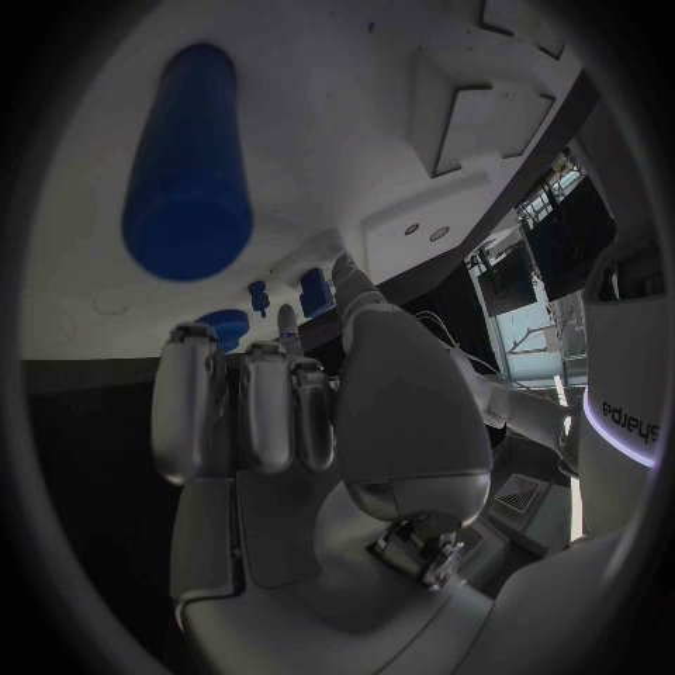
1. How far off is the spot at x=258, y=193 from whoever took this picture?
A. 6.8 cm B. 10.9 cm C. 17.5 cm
A
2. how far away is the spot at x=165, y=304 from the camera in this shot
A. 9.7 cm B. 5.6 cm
A
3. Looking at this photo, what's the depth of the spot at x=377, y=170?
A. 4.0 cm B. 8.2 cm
B
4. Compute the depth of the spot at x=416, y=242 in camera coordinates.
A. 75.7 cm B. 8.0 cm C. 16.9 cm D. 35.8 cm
C
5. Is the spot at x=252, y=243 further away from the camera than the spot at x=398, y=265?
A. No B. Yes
A
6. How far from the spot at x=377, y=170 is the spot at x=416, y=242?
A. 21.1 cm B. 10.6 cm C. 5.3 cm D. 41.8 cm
B
